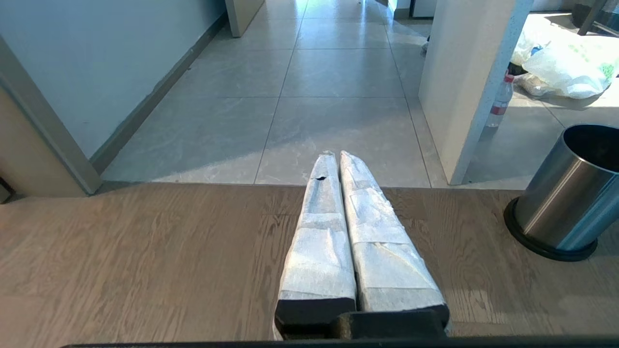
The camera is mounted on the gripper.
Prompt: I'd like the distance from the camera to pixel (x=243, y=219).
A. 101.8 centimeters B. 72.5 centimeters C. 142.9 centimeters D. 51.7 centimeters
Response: A.

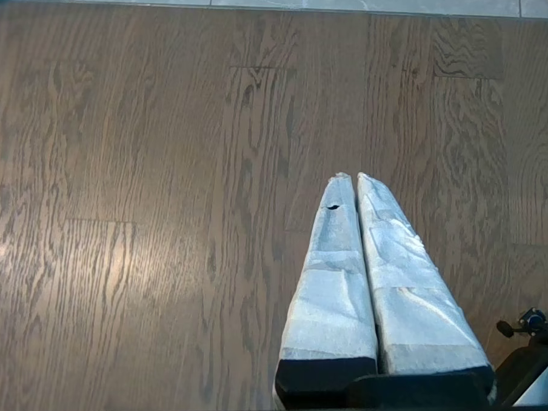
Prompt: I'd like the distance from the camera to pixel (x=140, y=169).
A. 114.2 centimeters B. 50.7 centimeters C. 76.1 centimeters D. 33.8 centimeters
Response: C.

